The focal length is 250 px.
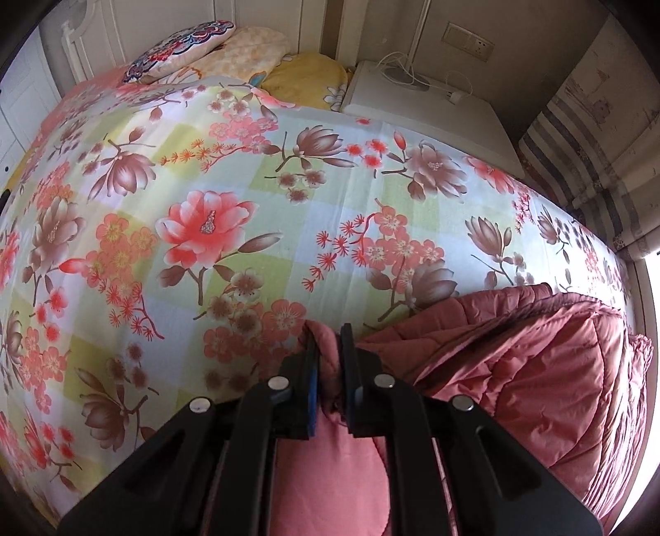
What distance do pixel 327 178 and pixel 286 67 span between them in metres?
0.629

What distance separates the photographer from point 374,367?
8.8cm

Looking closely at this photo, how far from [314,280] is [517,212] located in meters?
0.250

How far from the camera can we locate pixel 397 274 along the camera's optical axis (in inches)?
7.32

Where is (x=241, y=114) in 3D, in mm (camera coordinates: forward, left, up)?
(227, 95, 169)

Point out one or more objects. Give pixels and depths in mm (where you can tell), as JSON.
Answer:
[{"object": "floral bed sheet", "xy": [231, 215], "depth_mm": 190}, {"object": "white bedside cabinet", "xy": [425, 107], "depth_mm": 545}, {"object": "pink quilted coat", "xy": [536, 371]}, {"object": "curtain", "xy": [586, 136]}]

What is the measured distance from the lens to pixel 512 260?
20.4cm

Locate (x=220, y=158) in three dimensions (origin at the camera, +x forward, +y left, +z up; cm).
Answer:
(20.8, 10.3, 10.5)

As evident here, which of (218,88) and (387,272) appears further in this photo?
(218,88)

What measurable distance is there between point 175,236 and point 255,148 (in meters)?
0.114

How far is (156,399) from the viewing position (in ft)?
0.432

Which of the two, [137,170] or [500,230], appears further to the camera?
[500,230]

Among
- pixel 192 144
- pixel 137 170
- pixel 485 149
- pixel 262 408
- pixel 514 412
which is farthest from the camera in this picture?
pixel 485 149

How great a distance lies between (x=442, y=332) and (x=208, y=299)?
0.158m

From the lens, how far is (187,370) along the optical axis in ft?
0.472

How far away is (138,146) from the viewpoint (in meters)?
0.170

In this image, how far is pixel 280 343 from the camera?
15.9 centimetres

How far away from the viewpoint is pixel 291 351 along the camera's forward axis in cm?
15.8
